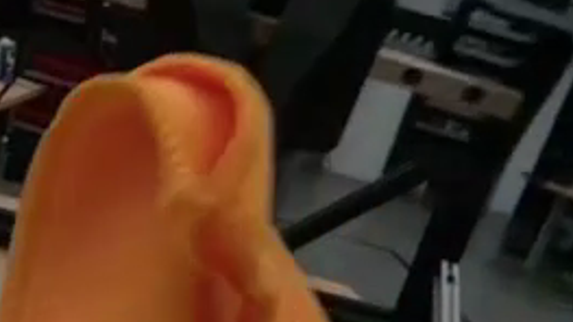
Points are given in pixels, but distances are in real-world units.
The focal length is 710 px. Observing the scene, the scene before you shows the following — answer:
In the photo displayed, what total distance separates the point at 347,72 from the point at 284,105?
36mm

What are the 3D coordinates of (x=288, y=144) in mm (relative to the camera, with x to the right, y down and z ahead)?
(0, -5, 219)

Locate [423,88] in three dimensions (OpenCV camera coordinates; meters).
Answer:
(0.043, -0.023, 0.245)

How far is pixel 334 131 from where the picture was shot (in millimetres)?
238

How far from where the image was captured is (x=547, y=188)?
6.19 metres

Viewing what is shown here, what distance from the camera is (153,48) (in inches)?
9.10

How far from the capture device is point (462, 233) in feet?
2.57

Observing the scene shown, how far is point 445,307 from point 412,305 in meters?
0.04

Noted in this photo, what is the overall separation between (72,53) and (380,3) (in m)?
0.11

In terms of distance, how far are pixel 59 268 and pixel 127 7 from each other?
12.4 cm

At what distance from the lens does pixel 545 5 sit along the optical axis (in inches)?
29.42

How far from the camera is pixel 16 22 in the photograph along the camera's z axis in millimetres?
252

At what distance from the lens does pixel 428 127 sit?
0.27 m

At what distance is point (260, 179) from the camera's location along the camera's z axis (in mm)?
124

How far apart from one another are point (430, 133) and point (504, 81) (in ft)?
0.10

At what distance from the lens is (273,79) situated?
199mm

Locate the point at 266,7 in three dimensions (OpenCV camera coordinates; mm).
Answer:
(-7, -48, 235)
